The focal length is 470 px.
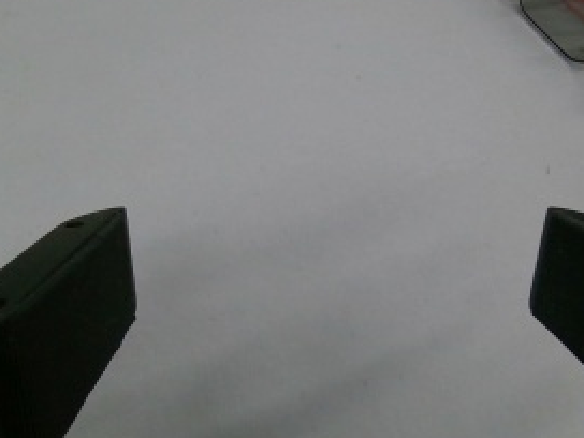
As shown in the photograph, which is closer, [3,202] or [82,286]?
[82,286]

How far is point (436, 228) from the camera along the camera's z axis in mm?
159

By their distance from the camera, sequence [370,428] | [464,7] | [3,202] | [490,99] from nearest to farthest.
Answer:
1. [370,428]
2. [3,202]
3. [490,99]
4. [464,7]

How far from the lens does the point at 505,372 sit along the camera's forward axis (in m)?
0.13

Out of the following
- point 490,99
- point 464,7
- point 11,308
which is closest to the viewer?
point 11,308

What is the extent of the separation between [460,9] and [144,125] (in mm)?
169

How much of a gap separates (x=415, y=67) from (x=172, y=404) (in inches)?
6.52

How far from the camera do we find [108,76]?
177 mm

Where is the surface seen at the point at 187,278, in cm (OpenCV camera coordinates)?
(-3.1, 1.7, 13.8)

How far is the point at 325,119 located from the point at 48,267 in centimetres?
12.8

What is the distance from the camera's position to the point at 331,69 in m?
0.20

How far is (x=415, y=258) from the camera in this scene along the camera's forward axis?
0.15m

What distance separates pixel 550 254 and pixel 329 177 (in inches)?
3.38

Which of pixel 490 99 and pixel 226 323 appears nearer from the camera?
pixel 226 323

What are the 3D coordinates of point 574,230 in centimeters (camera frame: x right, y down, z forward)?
(5.3, 0.2, 8.5)

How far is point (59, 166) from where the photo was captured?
0.500 feet

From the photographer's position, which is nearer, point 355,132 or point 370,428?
point 370,428

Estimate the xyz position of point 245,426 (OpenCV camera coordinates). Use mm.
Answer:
(-12, 53, 118)

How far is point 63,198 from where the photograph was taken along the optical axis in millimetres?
146

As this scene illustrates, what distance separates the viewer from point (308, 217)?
15.4cm

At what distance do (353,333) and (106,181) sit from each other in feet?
0.30

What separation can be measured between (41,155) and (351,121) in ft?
0.36

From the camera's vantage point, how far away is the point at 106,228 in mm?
84
